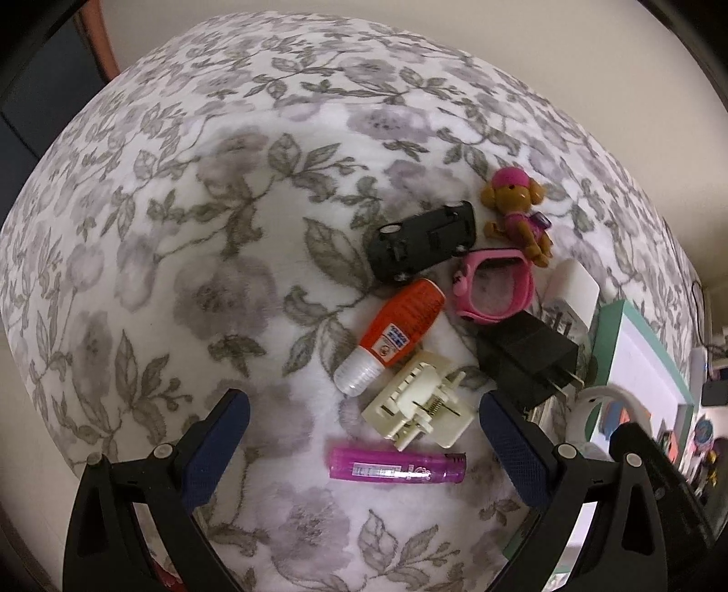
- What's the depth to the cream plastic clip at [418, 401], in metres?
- Approx. 0.11 m
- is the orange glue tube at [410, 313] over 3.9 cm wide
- No
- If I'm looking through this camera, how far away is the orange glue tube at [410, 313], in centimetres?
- Approx. 15 cm
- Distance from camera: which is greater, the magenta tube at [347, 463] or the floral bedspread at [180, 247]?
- The floral bedspread
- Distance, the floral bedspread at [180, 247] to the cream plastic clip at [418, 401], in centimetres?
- Approx. 18 cm
